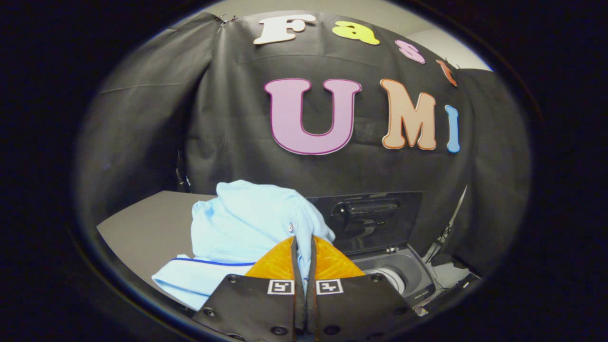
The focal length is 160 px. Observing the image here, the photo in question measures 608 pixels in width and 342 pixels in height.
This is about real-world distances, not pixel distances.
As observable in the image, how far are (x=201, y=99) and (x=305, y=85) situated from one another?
1.244 ft

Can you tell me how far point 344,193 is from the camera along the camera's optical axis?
1.861 ft

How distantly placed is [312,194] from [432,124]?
627mm

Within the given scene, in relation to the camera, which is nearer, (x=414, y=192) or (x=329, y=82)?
(x=414, y=192)

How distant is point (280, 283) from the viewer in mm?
62

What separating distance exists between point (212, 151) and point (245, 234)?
459mm

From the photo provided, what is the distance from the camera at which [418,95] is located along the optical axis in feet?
1.423

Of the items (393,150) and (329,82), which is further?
(393,150)

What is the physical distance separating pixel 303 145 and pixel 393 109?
1.184 ft

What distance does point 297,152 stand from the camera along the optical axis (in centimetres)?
52.2

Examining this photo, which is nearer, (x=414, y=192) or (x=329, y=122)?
(x=414, y=192)

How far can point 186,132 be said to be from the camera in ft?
1.353

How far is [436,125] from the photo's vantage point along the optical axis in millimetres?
484

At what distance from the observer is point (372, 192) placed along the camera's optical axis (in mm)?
565

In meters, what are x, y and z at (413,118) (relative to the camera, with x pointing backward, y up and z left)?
(-0.461, 0.258, -0.408)

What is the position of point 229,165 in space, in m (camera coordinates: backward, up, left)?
(-0.518, 0.051, 0.290)

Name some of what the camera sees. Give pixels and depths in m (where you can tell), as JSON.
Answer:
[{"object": "open washing machine", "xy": [403, 272], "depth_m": 0.336}, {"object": "grey table", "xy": [147, 223]}, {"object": "light blue shirt", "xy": [247, 223], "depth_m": 0.159}]

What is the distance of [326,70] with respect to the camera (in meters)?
0.414
